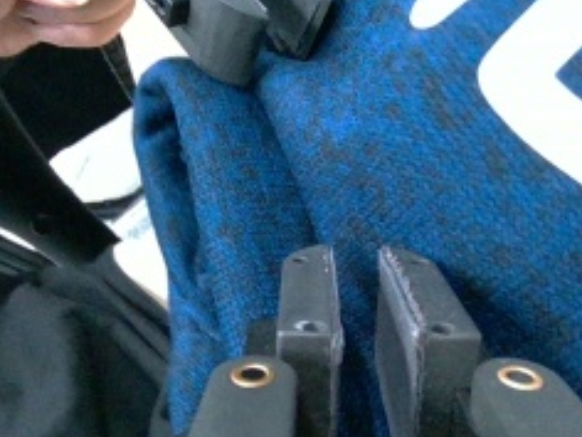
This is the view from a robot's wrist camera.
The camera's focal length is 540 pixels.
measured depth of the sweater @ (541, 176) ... 11.7 centimetres
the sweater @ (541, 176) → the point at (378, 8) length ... 7.7 centimetres
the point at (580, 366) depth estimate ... 8.5 centimetres
